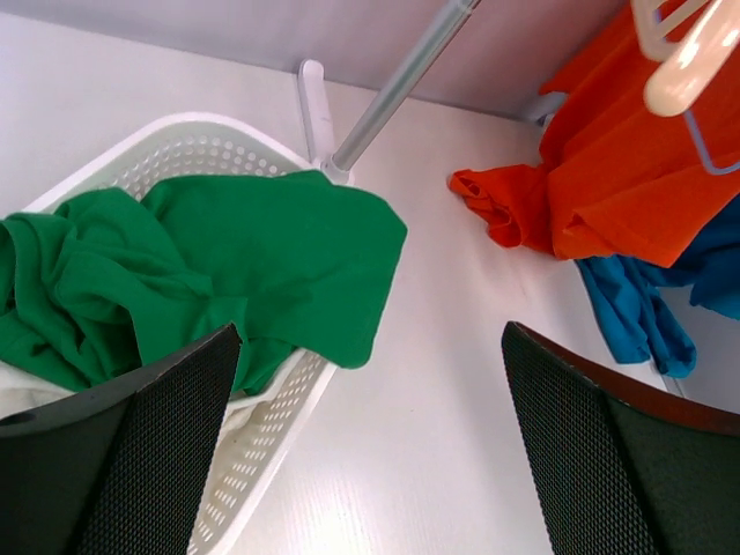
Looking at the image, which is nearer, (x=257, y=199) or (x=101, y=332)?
(x=101, y=332)

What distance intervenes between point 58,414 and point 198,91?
533mm

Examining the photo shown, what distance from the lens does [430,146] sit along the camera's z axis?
0.67 meters

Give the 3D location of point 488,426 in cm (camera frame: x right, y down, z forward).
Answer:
(12.5, 15.9, 49.3)

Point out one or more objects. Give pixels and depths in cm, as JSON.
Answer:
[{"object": "green garment", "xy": [232, 256], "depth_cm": 34.3}, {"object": "white basket", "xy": [152, 139], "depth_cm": 37.8}]

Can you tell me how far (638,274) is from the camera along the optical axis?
2.274 ft

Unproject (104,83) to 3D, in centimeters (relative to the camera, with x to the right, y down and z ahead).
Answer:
(-28.7, -21.0, 47.7)

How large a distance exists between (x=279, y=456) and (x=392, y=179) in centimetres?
39.7

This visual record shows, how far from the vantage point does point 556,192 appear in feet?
2.06

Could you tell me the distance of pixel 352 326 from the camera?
36.8cm

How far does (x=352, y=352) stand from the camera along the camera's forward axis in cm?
37.2

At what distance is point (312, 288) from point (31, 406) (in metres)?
0.18

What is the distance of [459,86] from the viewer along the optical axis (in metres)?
0.72

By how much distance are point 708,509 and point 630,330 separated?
2.238 feet

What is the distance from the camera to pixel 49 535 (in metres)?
0.07

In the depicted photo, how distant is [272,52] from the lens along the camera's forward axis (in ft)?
1.94

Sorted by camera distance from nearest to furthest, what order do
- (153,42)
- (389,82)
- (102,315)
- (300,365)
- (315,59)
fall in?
1. (102,315)
2. (300,365)
3. (389,82)
4. (153,42)
5. (315,59)

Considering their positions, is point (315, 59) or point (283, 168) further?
point (315, 59)
